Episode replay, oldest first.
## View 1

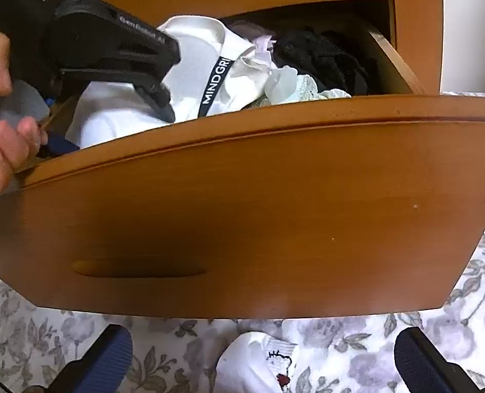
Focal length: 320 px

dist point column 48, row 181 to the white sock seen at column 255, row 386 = 0.234 m
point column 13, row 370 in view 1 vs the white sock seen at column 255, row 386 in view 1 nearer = the white sock seen at column 255, row 386 in view 1
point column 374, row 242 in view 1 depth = 0.129 m
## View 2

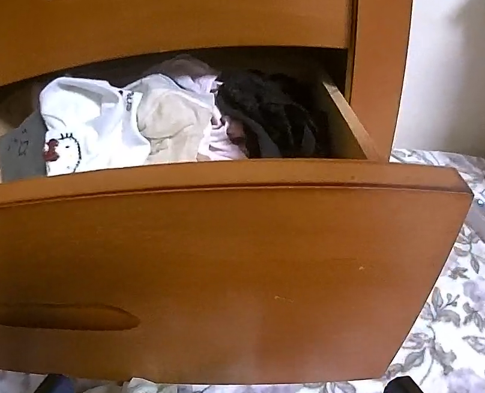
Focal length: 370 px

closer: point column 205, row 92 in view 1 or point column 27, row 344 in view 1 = point column 205, row 92 in view 1
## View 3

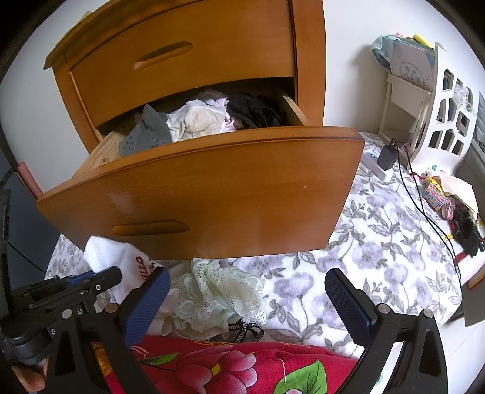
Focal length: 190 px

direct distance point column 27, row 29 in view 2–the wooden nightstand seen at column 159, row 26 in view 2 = 0.117 m
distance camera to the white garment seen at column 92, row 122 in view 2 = 0.286 m
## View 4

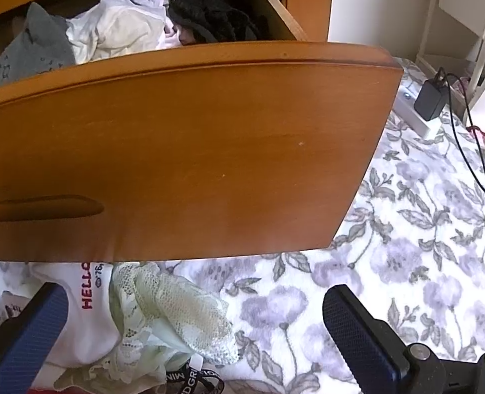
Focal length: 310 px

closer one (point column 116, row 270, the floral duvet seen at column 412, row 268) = point column 116, row 270
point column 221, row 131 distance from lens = 0.122 m
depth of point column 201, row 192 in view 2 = 0.123 m
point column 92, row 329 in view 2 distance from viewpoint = 0.171 m
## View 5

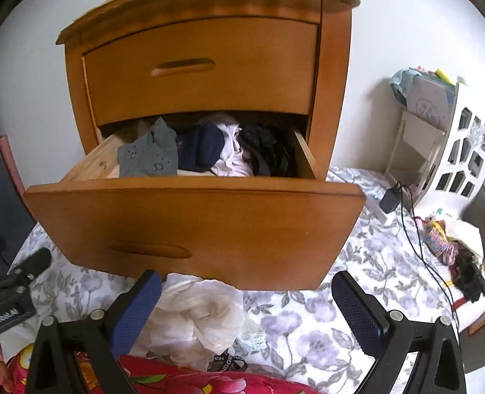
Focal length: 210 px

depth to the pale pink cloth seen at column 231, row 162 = 0.308 m
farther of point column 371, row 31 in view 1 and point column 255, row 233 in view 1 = point column 371, row 31 in view 1
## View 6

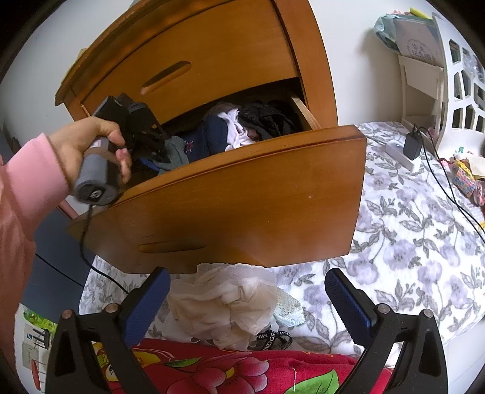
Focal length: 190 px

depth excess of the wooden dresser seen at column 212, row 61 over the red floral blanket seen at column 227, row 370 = 0.086 m
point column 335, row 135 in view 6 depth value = 0.090 m
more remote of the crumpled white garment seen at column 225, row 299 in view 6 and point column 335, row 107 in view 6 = point column 335, row 107 in view 6
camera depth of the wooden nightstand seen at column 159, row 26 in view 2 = 0.267 m
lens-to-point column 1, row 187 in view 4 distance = 0.129 m
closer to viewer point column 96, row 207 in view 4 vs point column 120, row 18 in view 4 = point column 96, row 207 in view 4
